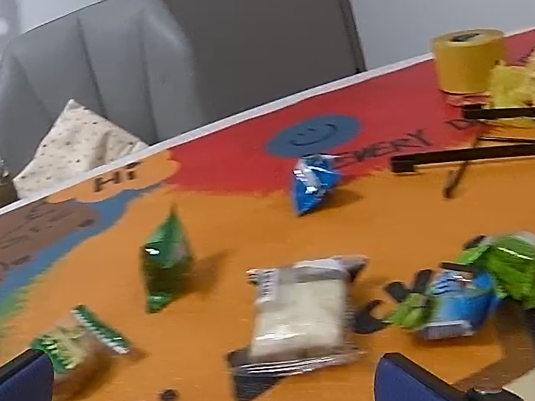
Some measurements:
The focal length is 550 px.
Query: How wide does the hand have to open to take the blue pack at pixel 314,180? (in m) Roughly is fine. Format: JSON
Result: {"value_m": 0.04}
Query: quick check: the green-striped cracker pack at pixel 80,348 or the blue pack at pixel 314,180 closer to cam? Format: JSON
Result: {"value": "green-striped cracker pack"}
Query: Let me know the depth of the green triangular pack at pixel 168,260. (in m) Roughly is fine. Format: JSON
Result: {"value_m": 0.35}
